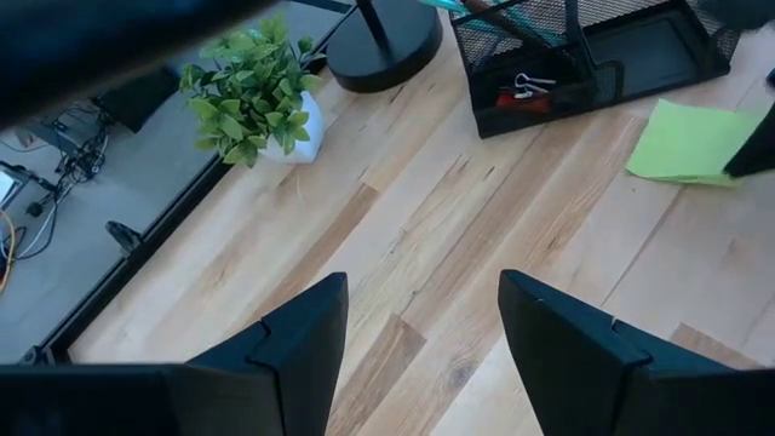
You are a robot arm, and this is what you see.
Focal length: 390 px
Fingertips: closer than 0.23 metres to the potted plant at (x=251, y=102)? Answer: No
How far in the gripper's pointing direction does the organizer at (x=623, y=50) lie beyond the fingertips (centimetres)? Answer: 30.8 centimetres
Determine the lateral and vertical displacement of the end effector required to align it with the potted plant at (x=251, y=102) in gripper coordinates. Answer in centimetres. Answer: 15.0 centimetres left, then 3.4 centimetres up
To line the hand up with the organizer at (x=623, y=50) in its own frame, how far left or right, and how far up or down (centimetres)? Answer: 21.1 centimetres right, then 8.3 centimetres up
